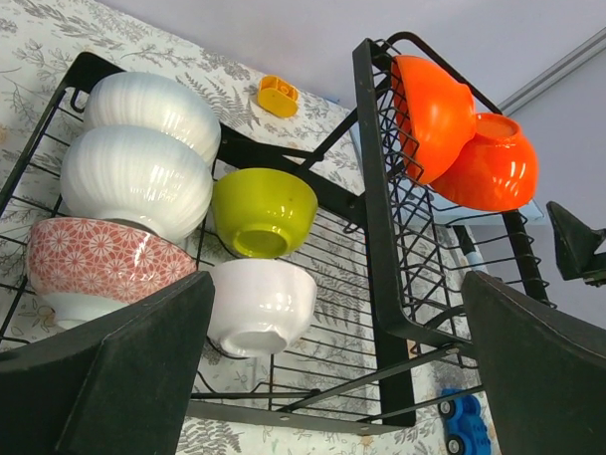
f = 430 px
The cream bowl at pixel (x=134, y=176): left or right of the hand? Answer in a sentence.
Measured against the claw, the cream bowl at pixel (x=134, y=176) lies left.
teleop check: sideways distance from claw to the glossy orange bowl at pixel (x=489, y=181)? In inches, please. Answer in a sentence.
The left/right gap between the gripper fingers and the glossy orange bowl at pixel (x=489, y=181) measures 5.2in right.
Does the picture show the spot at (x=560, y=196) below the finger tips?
No.
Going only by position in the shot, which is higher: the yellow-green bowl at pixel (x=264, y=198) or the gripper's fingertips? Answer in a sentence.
The yellow-green bowl at pixel (x=264, y=198) is higher in the shot.
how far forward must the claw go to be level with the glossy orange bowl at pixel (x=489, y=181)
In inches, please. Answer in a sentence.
Along the tool axis, the glossy orange bowl at pixel (x=489, y=181) sits beyond the tool tip by 7.6in.
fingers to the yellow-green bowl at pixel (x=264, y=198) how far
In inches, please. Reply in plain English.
Distance from the fingertips to the yellow-green bowl at pixel (x=264, y=198): 10.7in.
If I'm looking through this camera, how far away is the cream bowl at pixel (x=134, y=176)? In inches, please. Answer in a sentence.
The scene depth at the cream bowl at pixel (x=134, y=176) is 12.3in.
